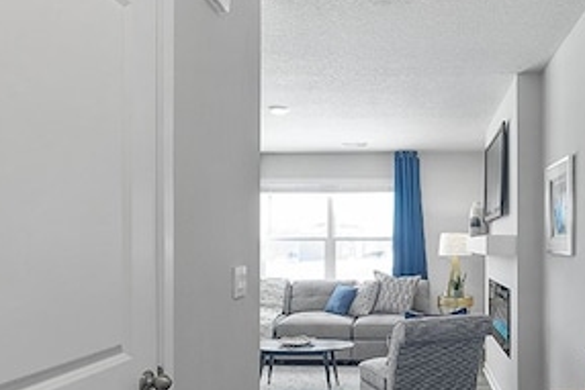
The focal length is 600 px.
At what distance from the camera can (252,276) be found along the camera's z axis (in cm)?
264

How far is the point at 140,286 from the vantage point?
1.58m

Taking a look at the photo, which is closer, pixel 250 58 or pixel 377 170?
pixel 250 58

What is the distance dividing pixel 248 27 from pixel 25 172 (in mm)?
1602

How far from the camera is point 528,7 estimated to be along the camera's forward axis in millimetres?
2788

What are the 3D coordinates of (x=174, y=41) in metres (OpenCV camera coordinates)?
(-0.32, -0.43, 1.87)

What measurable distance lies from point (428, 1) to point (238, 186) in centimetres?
125

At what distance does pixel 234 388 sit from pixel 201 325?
48 centimetres

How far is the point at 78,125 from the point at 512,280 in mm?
3431

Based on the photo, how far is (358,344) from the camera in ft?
20.1

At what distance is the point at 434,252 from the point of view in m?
7.33

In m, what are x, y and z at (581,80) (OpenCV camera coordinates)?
(1.43, -0.57, 2.84)

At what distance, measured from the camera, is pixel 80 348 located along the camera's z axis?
135cm

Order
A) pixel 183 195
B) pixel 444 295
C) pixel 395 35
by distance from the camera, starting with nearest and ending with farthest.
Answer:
pixel 183 195, pixel 395 35, pixel 444 295

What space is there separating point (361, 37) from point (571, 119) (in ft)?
4.01

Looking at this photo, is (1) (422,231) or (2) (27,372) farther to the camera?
(1) (422,231)

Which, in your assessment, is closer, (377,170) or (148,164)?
(148,164)

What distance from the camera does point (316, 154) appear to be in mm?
7715

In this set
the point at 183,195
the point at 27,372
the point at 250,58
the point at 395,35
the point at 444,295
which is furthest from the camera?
the point at 444,295

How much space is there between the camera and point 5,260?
1154 millimetres

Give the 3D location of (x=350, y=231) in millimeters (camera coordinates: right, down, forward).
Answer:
(763, 473, 7591)

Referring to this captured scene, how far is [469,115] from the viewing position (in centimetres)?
521

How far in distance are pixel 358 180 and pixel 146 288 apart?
6.08m
